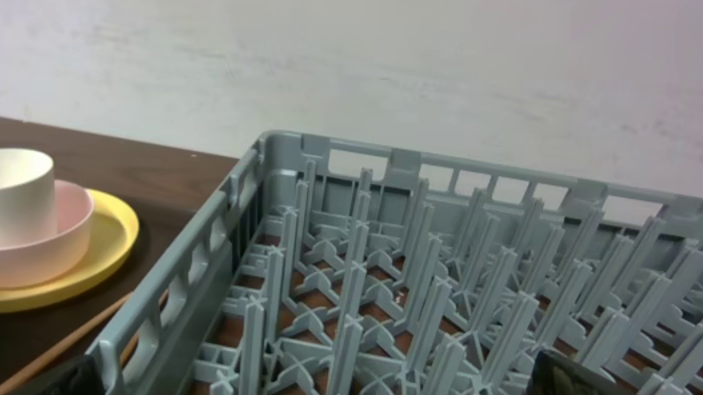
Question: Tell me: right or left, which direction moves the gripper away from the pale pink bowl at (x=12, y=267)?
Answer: right

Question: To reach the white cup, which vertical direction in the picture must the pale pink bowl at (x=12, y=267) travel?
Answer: up

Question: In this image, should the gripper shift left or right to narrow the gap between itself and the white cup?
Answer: left

